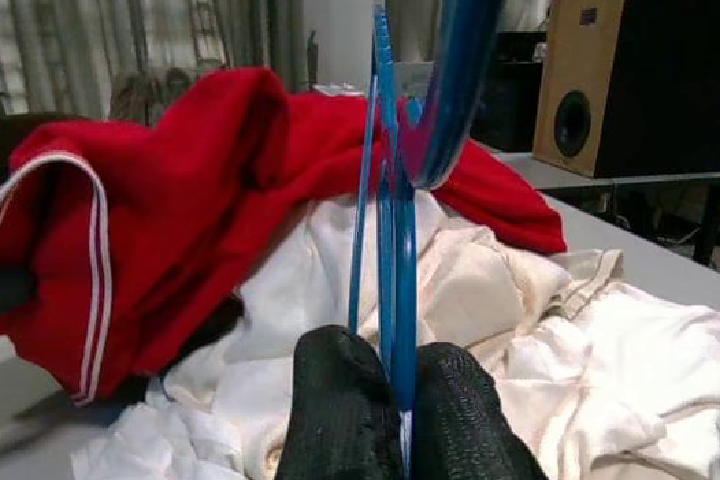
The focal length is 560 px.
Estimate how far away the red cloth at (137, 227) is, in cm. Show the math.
Physical span: about 11.6 cm
Edges: (44, 126), (213, 309)
Apparent span = sqrt((213 - 44)^2 + (309 - 126)^2) = 249 px
Distance = focal length * physical span / apparent span = 560 * 11.6 / 249 = 26.1 cm
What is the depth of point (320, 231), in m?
0.320
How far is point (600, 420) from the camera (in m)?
0.279
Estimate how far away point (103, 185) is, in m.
0.245
